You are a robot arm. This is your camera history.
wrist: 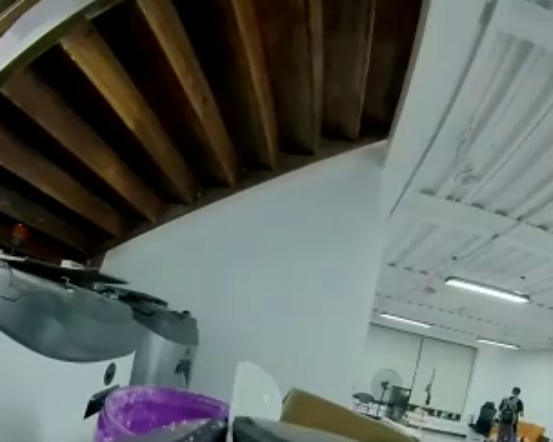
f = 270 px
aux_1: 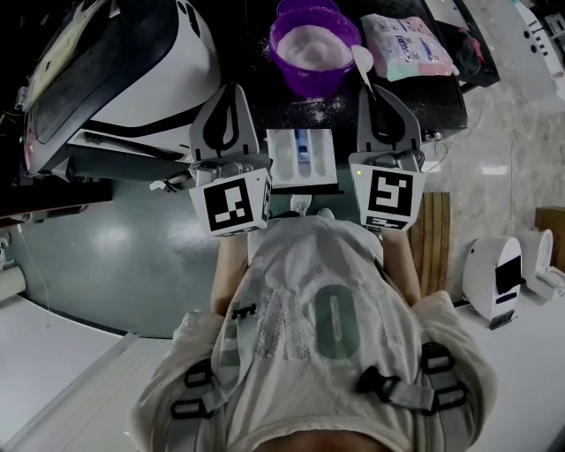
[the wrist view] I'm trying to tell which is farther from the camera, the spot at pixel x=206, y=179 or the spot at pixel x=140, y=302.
the spot at pixel x=206, y=179
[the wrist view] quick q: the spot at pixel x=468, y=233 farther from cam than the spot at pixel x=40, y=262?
yes
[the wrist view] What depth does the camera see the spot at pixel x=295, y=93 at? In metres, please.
~1.35 metres
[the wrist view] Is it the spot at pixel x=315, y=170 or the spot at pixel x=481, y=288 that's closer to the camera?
the spot at pixel x=315, y=170
